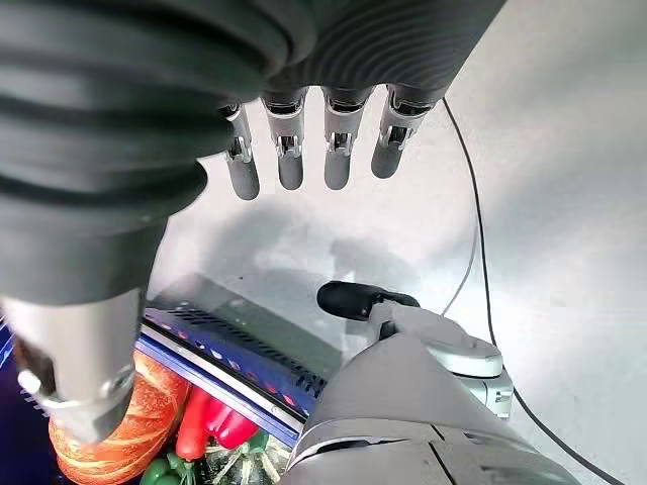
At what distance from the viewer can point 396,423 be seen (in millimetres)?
100

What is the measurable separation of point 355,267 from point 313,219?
0.127 m

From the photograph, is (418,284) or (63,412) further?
(418,284)

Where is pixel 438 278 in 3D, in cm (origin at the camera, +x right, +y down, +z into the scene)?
(24.6, 3.9, 60.4)

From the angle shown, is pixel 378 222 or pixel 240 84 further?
pixel 378 222

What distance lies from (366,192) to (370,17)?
57.9cm

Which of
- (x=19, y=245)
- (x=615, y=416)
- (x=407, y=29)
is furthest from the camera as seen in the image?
(x=615, y=416)

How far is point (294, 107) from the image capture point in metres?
0.137

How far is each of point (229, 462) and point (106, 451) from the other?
177mm

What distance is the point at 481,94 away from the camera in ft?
2.003

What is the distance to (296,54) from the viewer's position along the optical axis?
67 mm

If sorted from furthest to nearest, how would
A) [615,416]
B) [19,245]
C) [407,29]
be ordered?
[615,416] > [407,29] > [19,245]

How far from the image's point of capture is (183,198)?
64mm

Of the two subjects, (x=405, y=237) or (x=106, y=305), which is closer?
(x=106, y=305)

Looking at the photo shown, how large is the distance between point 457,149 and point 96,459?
759 mm

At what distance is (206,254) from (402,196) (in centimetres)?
42.6

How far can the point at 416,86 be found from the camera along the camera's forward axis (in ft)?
0.344

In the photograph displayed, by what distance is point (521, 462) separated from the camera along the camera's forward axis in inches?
3.22

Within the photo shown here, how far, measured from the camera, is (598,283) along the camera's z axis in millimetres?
558

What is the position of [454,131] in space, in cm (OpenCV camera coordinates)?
(28.1, -24.2, 61.5)

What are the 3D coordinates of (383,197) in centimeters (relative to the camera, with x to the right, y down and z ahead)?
(14.9, -11.9, 62.9)

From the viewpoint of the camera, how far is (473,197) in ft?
1.976

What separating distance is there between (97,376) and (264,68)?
8.4 centimetres
